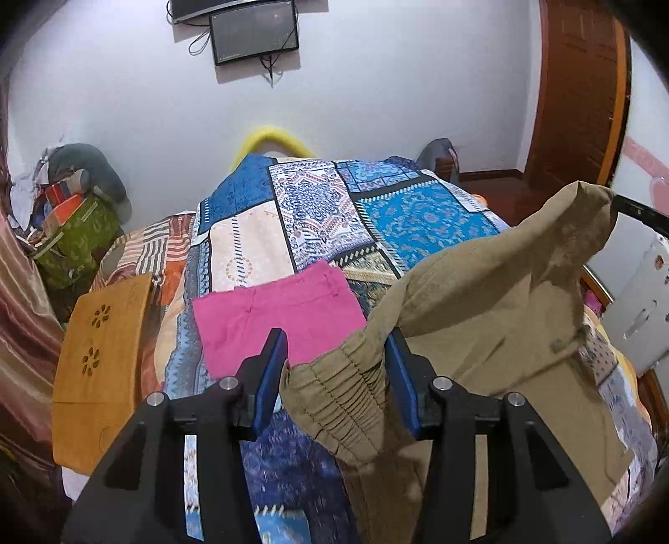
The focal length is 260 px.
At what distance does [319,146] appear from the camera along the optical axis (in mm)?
1341

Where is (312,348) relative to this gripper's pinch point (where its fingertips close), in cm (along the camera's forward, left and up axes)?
(23.5, 3.5, -8.2)

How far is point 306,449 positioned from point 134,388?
1.184 ft

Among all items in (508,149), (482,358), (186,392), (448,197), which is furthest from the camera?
(508,149)

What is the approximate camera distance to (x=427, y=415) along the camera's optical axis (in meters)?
0.063

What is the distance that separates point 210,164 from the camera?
1.204m

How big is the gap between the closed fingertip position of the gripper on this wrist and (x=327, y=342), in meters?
0.245

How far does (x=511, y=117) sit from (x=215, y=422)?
7.951 ft

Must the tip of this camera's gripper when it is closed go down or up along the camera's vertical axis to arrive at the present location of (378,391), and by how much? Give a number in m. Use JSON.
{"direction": "down", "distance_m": 0.020}

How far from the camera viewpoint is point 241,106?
1.053 metres

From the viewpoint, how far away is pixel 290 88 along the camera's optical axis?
3.500 feet

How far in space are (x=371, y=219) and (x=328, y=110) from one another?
3.316 ft

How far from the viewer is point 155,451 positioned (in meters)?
0.041

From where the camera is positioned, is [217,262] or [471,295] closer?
[471,295]

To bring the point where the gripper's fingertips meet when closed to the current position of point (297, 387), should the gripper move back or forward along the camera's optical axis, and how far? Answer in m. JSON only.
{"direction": "back", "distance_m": 0.031}

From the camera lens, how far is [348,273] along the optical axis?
441 millimetres

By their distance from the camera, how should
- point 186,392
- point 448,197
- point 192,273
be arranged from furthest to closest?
point 448,197, point 192,273, point 186,392

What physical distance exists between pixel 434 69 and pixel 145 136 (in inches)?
67.28

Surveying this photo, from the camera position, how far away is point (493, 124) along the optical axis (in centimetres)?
148.7

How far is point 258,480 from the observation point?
0.215 meters

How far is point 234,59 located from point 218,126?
372 millimetres

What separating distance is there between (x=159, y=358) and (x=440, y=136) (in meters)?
1.865

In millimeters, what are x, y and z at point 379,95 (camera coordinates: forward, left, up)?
(1205, -250, 994)

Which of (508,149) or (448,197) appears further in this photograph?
(508,149)

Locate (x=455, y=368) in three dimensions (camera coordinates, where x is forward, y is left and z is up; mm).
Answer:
(119, -64, -53)

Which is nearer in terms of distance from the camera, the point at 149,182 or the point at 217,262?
the point at 217,262

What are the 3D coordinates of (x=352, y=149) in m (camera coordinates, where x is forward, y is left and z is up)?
(1.408, -0.101, 0.716)
